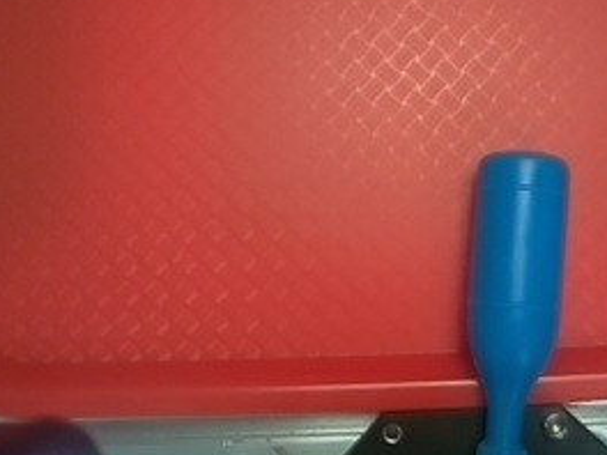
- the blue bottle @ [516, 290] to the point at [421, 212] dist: 49 millimetres.
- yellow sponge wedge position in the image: No yellow sponge wedge in view.
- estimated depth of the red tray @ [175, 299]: 297 millimetres.
